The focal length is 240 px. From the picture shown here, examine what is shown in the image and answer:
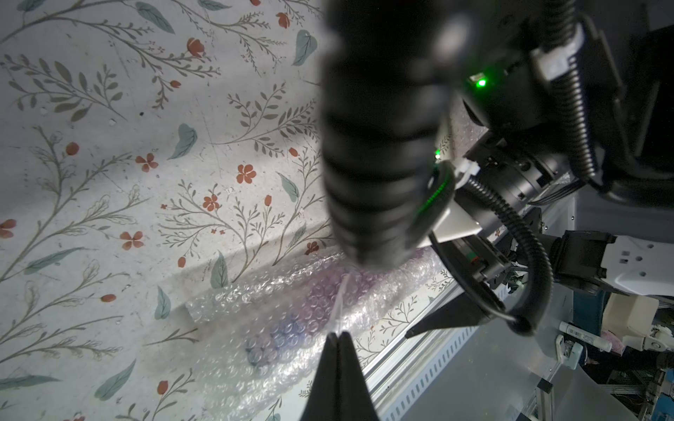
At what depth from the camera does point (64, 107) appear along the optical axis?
14.9 centimetres

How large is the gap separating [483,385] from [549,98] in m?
0.565

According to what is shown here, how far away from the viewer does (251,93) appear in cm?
20.1

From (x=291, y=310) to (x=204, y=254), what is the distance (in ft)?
0.306

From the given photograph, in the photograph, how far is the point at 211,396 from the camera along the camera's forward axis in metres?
0.210

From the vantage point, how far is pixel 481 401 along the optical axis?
487mm

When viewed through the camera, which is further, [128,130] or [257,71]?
[257,71]

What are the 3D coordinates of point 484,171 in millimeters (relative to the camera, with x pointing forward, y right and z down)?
(160, 100, -25)

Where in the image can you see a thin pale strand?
(341,306)

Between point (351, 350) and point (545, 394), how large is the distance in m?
0.899

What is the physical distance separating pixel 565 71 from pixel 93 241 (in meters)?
0.290

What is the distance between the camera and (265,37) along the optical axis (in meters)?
0.201

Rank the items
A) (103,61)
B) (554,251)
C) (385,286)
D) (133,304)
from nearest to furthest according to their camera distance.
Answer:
(103,61) < (133,304) < (385,286) < (554,251)

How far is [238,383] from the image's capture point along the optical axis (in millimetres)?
211

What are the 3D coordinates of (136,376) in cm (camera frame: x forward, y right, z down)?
(18.6, -15.8, 12.3)

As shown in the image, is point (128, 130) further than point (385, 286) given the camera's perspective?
No

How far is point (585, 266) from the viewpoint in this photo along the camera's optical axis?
0.343 m

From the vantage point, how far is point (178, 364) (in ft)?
0.655
